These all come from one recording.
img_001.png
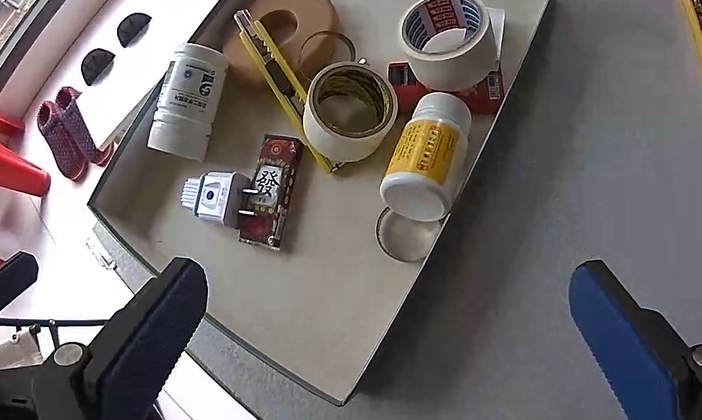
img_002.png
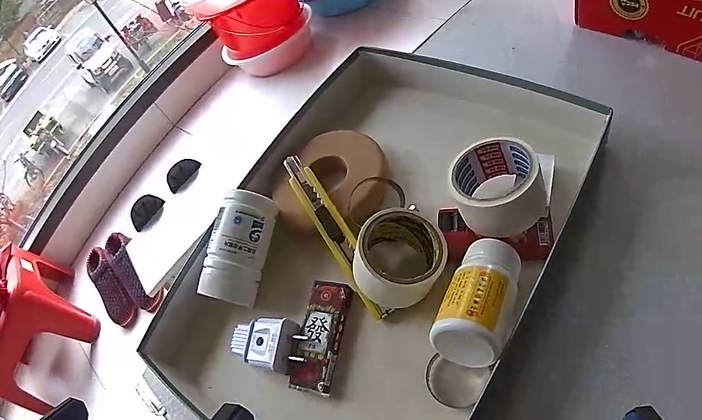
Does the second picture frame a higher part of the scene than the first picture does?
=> Yes.
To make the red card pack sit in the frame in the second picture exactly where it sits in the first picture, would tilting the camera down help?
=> Yes.
